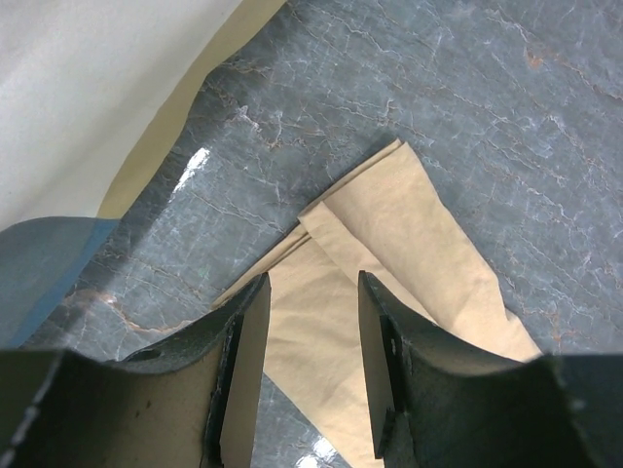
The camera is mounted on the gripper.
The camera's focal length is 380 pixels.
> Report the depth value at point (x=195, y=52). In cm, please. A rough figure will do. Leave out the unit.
16
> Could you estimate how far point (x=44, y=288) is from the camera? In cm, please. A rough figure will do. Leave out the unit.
17
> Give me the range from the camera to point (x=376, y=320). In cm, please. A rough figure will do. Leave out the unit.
10
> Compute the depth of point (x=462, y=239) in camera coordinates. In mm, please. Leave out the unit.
323
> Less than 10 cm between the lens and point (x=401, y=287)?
nope
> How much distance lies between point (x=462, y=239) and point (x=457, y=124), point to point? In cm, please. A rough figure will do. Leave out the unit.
10
